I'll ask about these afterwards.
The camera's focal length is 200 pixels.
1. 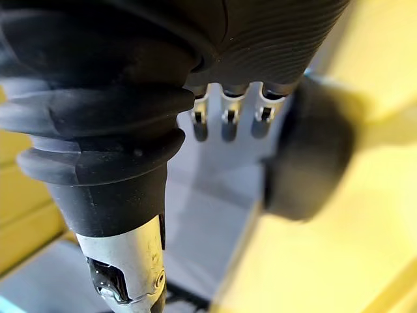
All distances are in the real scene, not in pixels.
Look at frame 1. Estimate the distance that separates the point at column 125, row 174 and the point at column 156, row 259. 5.0 cm
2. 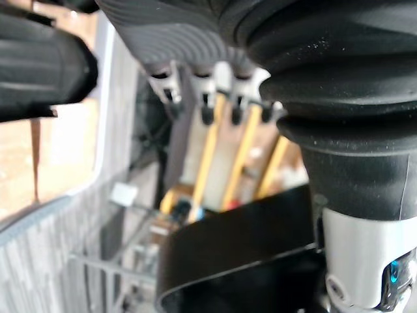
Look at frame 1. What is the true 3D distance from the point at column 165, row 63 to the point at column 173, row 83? 0.8 cm
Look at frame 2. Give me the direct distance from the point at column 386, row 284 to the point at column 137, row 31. 18.0 cm
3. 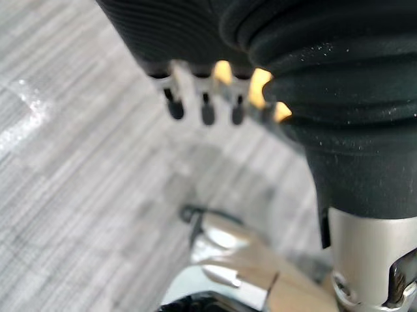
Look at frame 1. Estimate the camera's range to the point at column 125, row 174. 5.9 cm
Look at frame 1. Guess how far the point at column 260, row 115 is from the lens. 15.7 cm
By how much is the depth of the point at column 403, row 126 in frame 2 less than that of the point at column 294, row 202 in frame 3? 54.0 cm
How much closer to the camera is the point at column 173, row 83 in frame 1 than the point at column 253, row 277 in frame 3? 15.7 cm
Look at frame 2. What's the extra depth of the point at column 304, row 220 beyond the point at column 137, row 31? 9.7 cm
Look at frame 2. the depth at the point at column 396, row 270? 9.8 cm
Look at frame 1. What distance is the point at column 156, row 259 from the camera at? 9.0 cm
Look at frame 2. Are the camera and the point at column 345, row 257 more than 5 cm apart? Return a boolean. true
